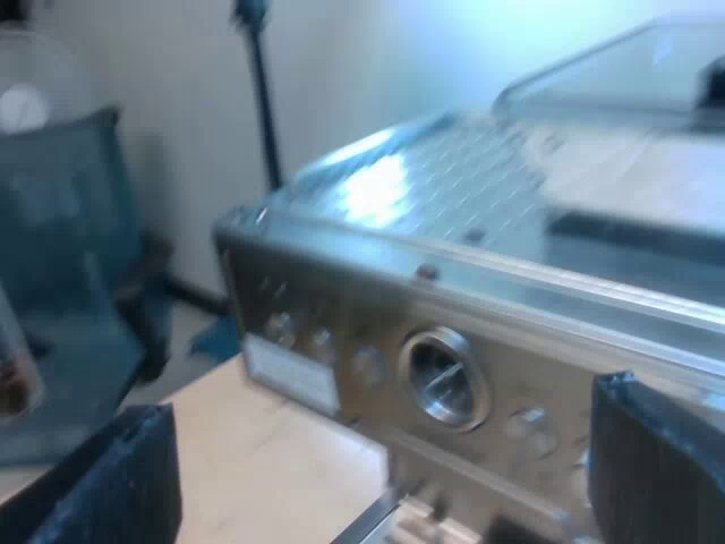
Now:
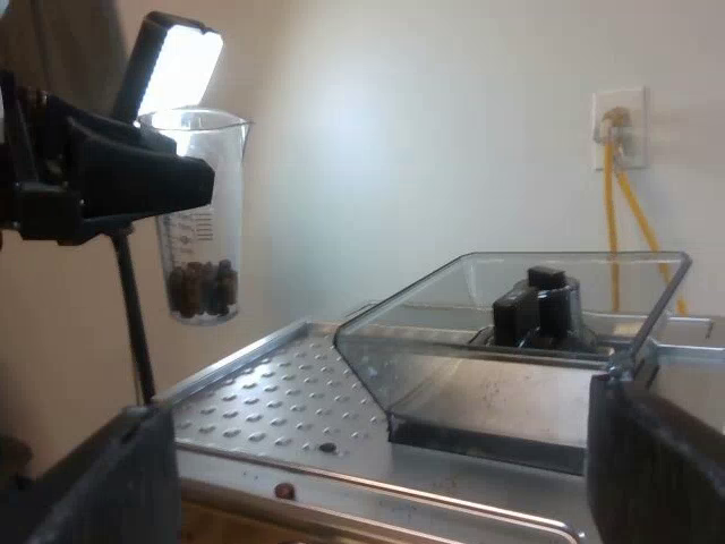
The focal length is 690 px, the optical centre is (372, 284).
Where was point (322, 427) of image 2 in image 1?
[468, 216]
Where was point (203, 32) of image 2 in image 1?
out of view
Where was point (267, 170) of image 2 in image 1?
out of view
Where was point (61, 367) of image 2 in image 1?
[198, 169]
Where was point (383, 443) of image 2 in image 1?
[537, 235]
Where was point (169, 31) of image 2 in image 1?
out of view
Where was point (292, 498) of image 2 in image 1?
[436, 278]
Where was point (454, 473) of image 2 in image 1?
[625, 269]
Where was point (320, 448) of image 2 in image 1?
[465, 235]
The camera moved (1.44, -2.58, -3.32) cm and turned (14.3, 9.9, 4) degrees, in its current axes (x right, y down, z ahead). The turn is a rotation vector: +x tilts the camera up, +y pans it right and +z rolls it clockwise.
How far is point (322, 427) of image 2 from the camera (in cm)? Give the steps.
In image 1: (468, 216)
Lens distortion: small
Without the rotation = (468, 216) rotated by (-14.3, -9.9, -4) degrees = (349, 387)
Shift in y = 387 − 427 = -40 px
Pixels from centre = 387 − 284 = 103 px
Depth = (focal length × move down − pixels from centre × move ahead) ÷ shift = (690 × (-2.58) − 103 × (-3.32)) ÷ (-40) = (-1780.2 − (-341.96)) ÷ (-40) = -1438.24 ÷ (-40) = 36.0 cm
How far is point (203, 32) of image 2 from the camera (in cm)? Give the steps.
In image 1: out of view, so can't triangulate
Depth by eye ≈ 114.3 cm
